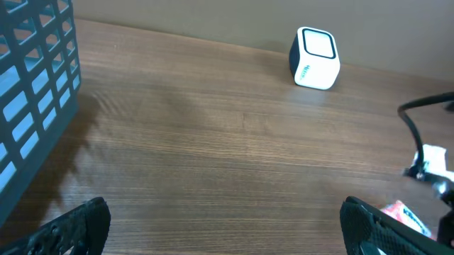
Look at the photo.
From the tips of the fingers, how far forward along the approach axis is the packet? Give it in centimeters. 11.9
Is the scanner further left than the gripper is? No
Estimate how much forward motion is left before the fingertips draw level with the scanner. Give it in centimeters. 41.1
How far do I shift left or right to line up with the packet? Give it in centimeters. 20.4 to the right
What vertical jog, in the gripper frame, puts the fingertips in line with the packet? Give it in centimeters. 12.9 down
